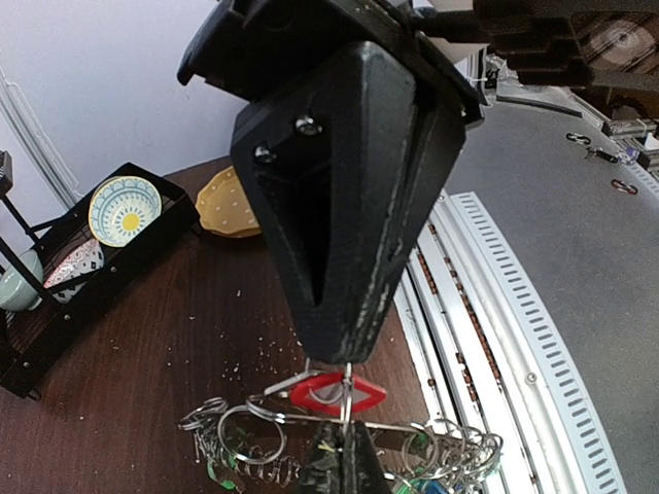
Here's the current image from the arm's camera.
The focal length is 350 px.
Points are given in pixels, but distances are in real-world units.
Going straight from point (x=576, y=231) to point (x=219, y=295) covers 48.0 centimeters.
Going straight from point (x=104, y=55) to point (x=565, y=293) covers 86.9 centimeters.
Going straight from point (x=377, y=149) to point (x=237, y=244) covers 43.2 centimeters.
